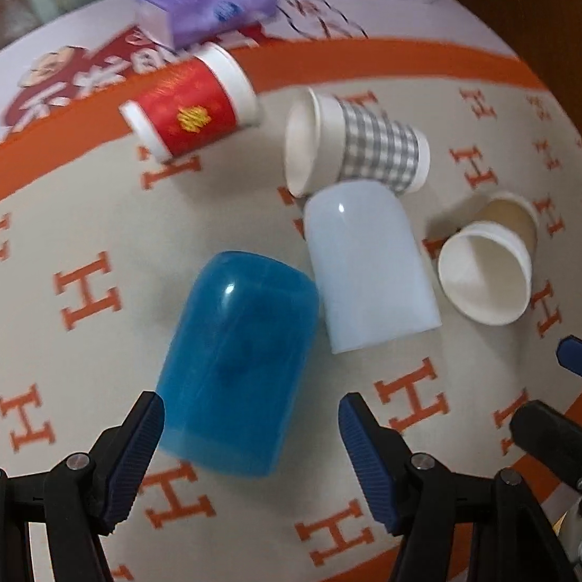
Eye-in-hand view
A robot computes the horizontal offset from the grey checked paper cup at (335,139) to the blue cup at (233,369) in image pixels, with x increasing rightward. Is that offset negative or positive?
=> negative
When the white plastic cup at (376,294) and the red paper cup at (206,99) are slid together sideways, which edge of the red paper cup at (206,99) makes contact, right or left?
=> right
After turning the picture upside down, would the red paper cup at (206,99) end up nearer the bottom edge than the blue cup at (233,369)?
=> yes
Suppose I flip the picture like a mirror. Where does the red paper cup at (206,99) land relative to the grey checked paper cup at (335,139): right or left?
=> right
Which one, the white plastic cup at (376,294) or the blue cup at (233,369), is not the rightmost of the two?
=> the blue cup
